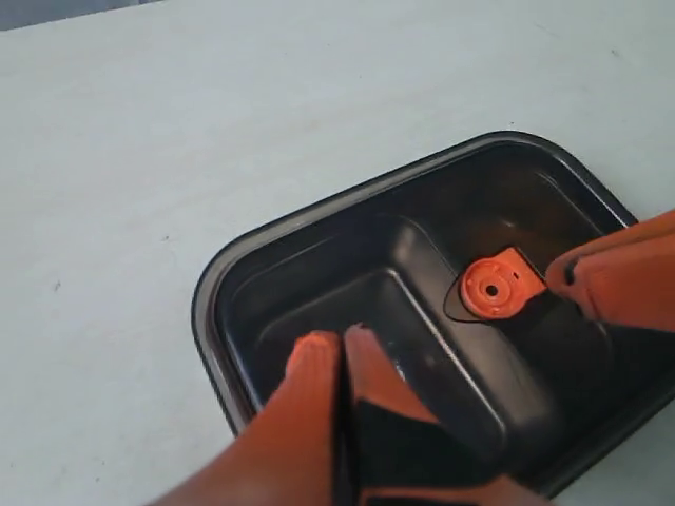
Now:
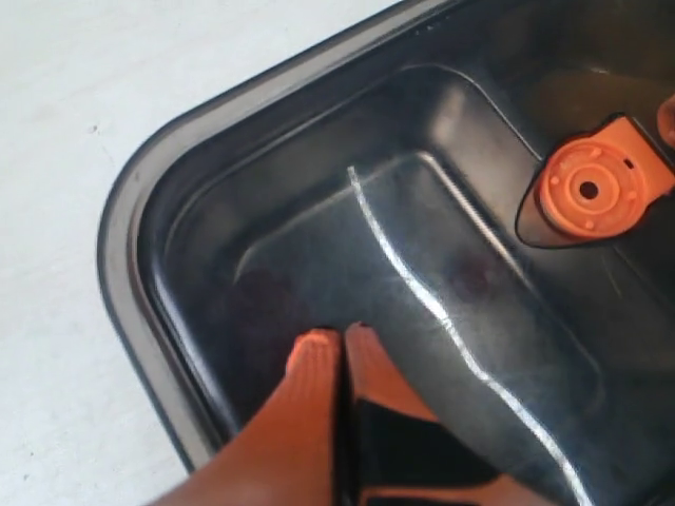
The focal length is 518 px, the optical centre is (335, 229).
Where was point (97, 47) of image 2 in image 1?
[173, 185]
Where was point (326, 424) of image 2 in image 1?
on the gripper
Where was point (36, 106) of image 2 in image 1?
[128, 221]
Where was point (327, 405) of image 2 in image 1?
on the gripper
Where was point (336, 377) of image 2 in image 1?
on the gripper
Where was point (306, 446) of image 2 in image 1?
on the gripper
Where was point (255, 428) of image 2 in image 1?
on the gripper
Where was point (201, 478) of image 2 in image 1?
on the gripper
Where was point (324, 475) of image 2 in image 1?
on the gripper
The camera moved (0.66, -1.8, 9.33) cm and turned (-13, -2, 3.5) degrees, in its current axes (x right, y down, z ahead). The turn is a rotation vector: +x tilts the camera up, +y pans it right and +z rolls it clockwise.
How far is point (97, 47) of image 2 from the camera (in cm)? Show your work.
Match in image 1: (173, 185)
Lens distortion: small
Without the rotation = (173, 185) rotated by (13, 2, -3.5) degrees = (180, 73)
Parallax in x = 180 − 97 = 83 px
Pixels from centre = 180 − 335 = -155 px
Depth = (focal length × move right − pixels from centre × move ahead) ÷ parallax = (518 × 0.66 − (-155) × 9.33) ÷ 83 = (341.88 − (-1446.15)) ÷ 83 = 1788.03 ÷ 83 = 21.5 cm
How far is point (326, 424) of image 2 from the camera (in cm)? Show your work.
Match in image 1: it moves with the camera, so can't triangulate
Estimated depth ≈ 7.8 cm
